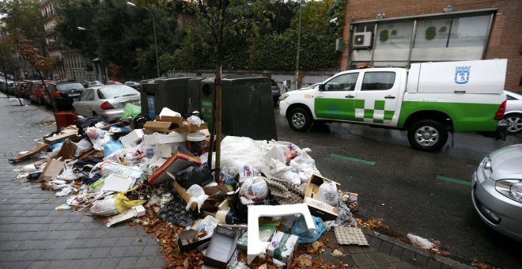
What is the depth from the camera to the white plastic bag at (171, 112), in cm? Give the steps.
Opposite edges: (158, 114), (181, 115)
True span parallel to the image plane: about 40.3 cm
Apparent span = sqrt((181 - 158)^2 + (115 - 114)^2) = 23 px
Focal length: about 260 px
Distance = focal length * true span / apparent span = 260 * 40.3 / 23 = 455.6 cm
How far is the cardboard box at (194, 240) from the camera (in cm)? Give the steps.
Opposite edges: (178, 248), (211, 235)
True span parallel to the image plane: about 34.1 cm
Apparent span = sqrt((211 - 178)^2 + (248 - 235)^2) = 35 px
Distance = focal length * true span / apparent span = 260 * 34.1 / 35 = 253.3 cm
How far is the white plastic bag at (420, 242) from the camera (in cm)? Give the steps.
Opposite edges: (406, 236), (434, 246)
True span parallel to the image plane: about 32.1 cm
Apparent span = sqrt((434 - 406)^2 + (246 - 236)^2) = 30 px
Distance = focal length * true span / apparent span = 260 * 32.1 / 30 = 278.2 cm
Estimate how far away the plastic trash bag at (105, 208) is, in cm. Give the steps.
Opposite edges: (89, 211), (115, 205)
True span parallel to the image plane: about 33.1 cm
Apparent span = sqrt((115 - 89)^2 + (211 - 205)^2) = 27 px
Distance = focal length * true span / apparent span = 260 * 33.1 / 27 = 318.7 cm
